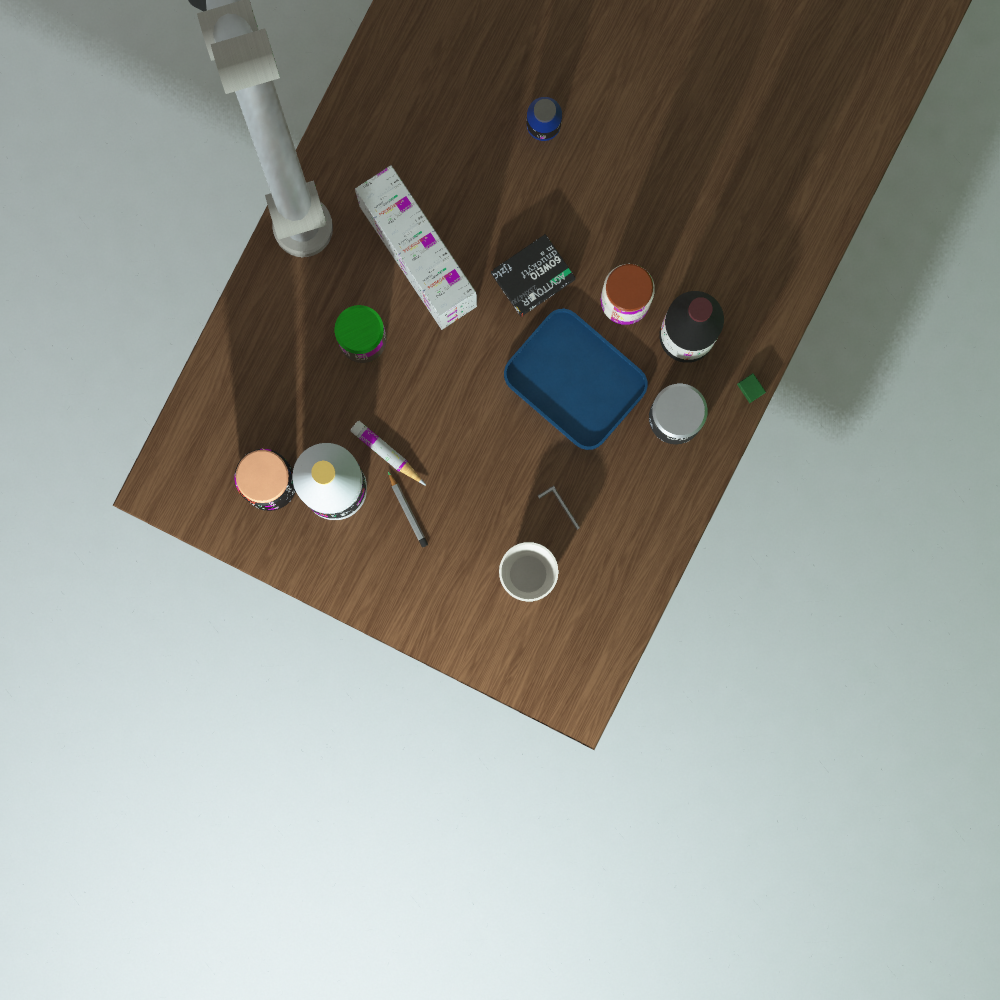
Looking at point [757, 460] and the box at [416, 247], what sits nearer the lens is the box at [416, 247].
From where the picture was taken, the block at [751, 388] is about 4.42 m away.
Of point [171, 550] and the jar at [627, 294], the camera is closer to the jar at [627, 294].
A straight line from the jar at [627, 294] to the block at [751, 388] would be 0.24 m long.
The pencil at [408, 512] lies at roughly 4.43 m from the camera.
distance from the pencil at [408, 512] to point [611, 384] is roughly 0.33 m
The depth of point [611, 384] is 4.44 m.
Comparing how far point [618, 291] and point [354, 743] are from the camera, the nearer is point [618, 291].
